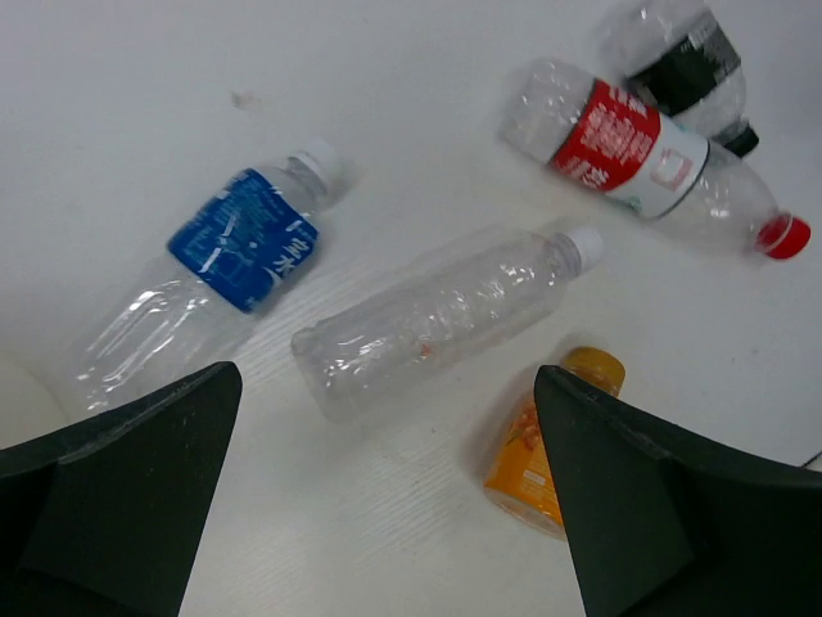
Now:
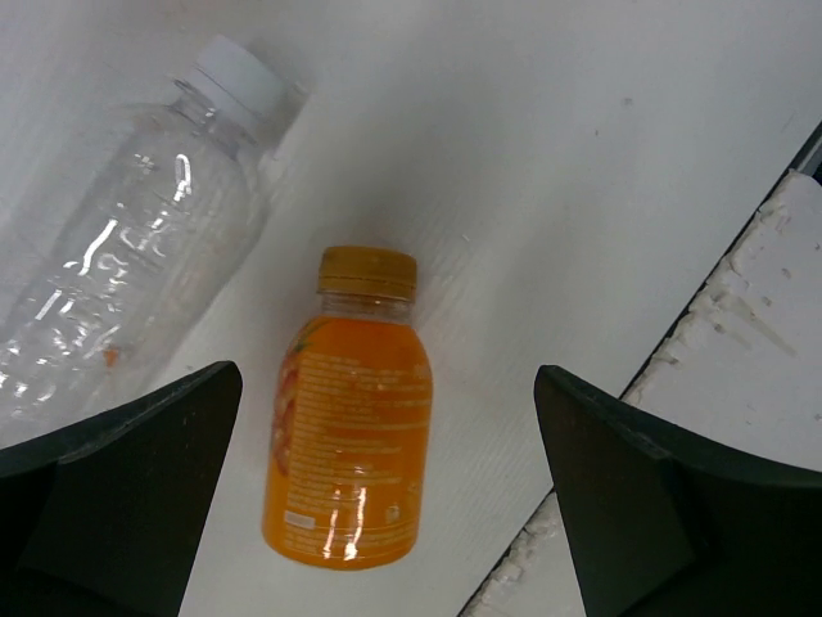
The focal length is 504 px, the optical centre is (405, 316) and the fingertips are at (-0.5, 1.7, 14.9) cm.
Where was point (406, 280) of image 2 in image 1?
[619, 381]
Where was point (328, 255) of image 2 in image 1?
[581, 349]
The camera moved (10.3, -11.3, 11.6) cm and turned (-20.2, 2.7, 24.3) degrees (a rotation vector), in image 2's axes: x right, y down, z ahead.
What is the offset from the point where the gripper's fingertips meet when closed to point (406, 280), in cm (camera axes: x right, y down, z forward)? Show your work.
In image 1: (619, 381)
Lens distortion: small
With the camera's turn undone = (619, 381) rotated by (20.2, -2.7, -24.3) degrees = (571, 114)
Disparity in y = 114 - 280 = -166 px
Pixels from centre = 114 - 316 = -202 px
Depth = (focal length * move down - pixels from centre * move ahead) / disparity = (504 * (-11.3) - (-202) * 11.6) / (-166) = (-5695.2 - (-2343.2)) / (-166) = -3352 / (-166) = 20.2 cm
Right of the camera = (x - centre x) * depth / focal length = (406 - 405) * 20.2 / 504 = 0.0 cm
Down from the camera = (y - centre y) * depth / focal length = (280 - 316) * 20.2 / 504 = -1.4 cm
From the fingertips = (right, down, depth) - fingertips = (0.0, -1.4, 20.2) - (-0.5, 1.7, 14.9) = (0.5, -3.1, 5.3) cm
Between the fingers? no
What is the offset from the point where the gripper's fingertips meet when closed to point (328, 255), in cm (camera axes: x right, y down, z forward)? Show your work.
In image 1: (581, 349)
Lens distortion: small
With the camera's turn undone = (581, 349) rotated by (20.2, -2.7, -24.3) degrees = (525, 97)
Disparity in x = 525 - 328 = 197 px
Pixels from centre = 525 - 405 = 120 px
Depth = (focal length * move right - pixels from centre * move ahead) / disparity = (504 * 10.3 - 120 * 11.6) / 197 = (5191.2 - 1392) / 197 = 3799.2 / 197 = 19.3 cm
Right of the camera = (x - centre x) * depth / focal length = (328 - 405) * 19.3 / 504 = -2.9 cm
Down from the camera = (y - centre y) * depth / focal length = (255 - 316) * 19.3 / 504 = -2.3 cm
From the fingertips = (right, down, depth) - fingertips = (-2.9, -2.3, 19.3) - (-0.5, 1.7, 14.9) = (-2.4, -4.0, 4.4) cm
Between the fingers? no
